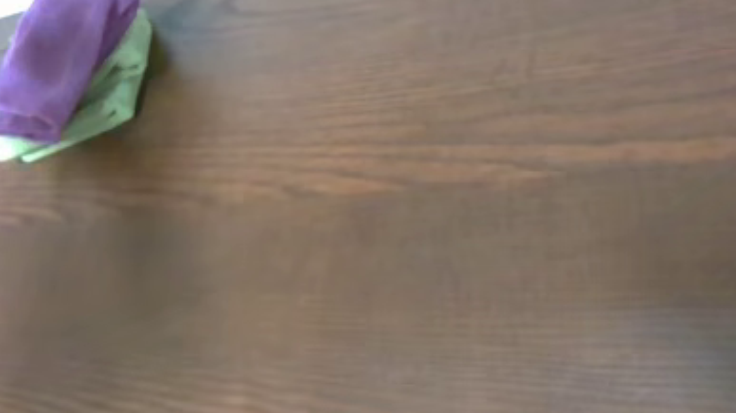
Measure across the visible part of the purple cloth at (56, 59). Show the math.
Actual size ≈ 7.6 cm
Endpoints: (15, 40), (90, 75)
Apparent size = √((90 - 15)² + (75 - 40)²) = 83 px
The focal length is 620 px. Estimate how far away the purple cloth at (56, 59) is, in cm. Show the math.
Depth = focal length · actual size / apparent size = 620 · 7.6 / 83 = 56.8 cm
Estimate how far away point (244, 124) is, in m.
0.515
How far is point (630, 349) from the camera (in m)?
0.310
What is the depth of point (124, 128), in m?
0.586
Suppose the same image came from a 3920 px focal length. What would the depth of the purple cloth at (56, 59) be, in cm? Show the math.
Depth = focal length · actual size / apparent size = 3920 · 7.6 / 83 = 358.9 cm
